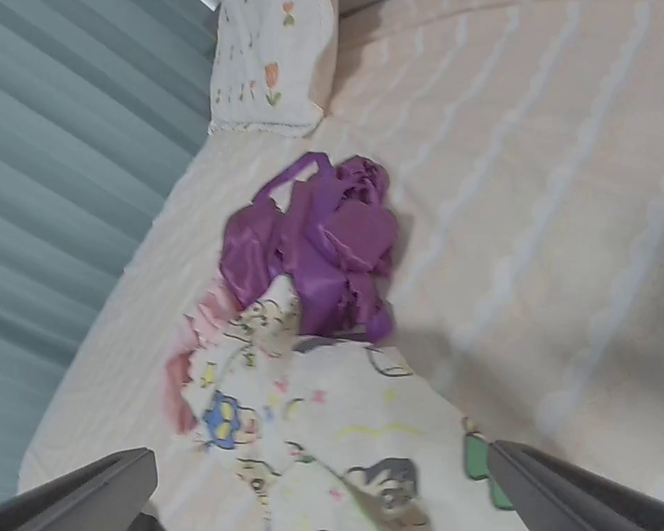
Report the depth value at the point at (x=550, y=359).
Answer:
201 millimetres
Report the depth value at the point at (x=541, y=216).
Answer:
247 millimetres
Report the depth value at the point at (x=113, y=267).
Answer:
1398 millimetres
